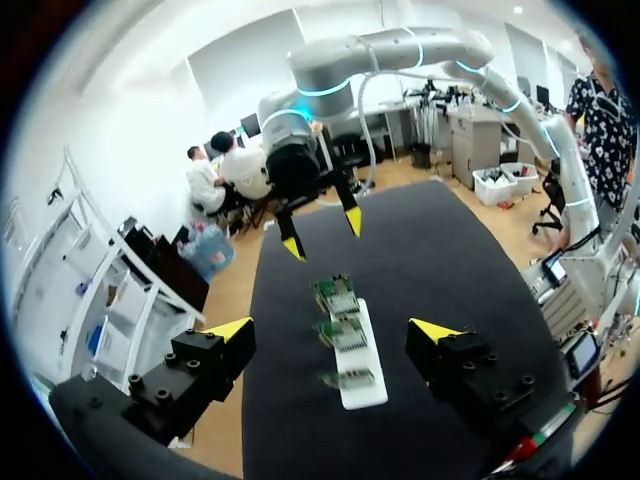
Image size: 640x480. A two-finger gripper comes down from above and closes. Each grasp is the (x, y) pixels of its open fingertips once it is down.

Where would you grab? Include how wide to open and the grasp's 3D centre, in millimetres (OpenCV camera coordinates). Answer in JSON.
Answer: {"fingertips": [[348, 364], [348, 391]], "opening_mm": 39, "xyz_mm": [24, 176, 238]}

